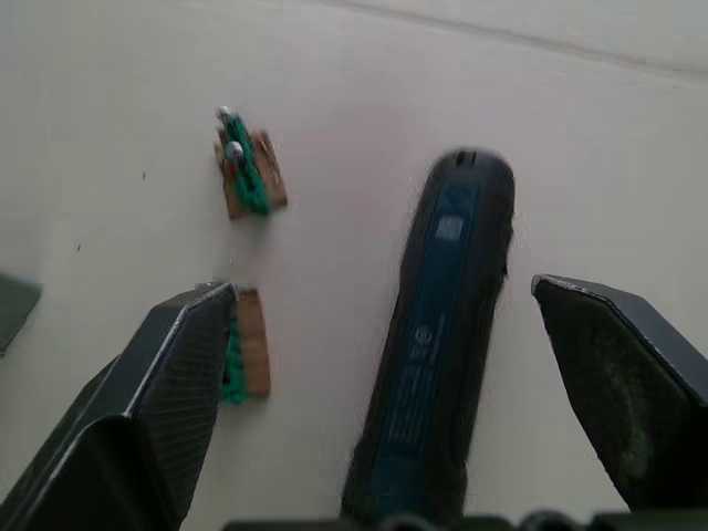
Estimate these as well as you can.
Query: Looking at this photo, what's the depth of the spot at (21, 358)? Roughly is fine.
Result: about 7 in
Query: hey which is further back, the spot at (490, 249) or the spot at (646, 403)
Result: the spot at (490, 249)
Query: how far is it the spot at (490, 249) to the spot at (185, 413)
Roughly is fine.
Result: about 4 in
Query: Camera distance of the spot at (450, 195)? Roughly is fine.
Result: about 6 in
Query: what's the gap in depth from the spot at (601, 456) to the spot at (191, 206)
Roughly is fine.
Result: about 4 in
